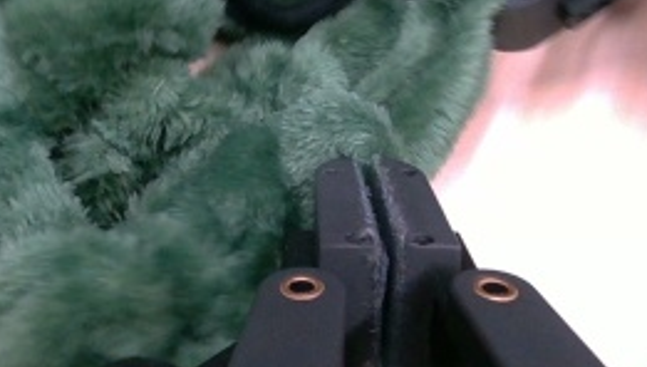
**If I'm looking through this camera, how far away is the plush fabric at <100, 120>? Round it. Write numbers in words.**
ten centimetres

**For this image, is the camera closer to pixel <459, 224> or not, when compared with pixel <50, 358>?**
no

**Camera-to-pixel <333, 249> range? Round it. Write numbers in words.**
eight centimetres

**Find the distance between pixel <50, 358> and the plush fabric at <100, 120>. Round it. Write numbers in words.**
four centimetres

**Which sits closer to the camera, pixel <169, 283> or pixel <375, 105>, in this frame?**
pixel <169, 283>

